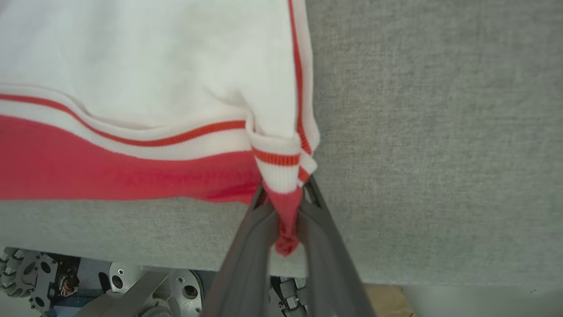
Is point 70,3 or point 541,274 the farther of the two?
point 541,274

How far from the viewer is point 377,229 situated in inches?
4.06

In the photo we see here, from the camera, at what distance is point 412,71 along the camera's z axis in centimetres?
8.1

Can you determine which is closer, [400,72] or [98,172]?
[400,72]

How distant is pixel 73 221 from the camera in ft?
0.415

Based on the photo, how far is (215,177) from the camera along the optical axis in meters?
0.102

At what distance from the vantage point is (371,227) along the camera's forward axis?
0.103m

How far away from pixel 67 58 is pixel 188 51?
51 millimetres

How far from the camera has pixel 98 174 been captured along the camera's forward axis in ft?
0.358

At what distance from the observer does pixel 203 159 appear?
0.096 metres

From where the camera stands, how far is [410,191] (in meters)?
0.095

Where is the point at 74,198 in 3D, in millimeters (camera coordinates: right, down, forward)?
(-105, 20, 119)

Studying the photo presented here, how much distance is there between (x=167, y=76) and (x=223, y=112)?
24 millimetres

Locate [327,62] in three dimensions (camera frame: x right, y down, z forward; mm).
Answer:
(16, -33, 83)

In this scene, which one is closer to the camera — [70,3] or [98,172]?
[70,3]

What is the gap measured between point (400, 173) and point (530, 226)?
5.7 centimetres

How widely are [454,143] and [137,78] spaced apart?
118mm

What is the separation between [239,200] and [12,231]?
6.00 inches

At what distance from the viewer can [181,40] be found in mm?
81

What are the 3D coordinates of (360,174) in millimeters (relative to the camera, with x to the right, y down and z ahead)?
(30, 6, 95)
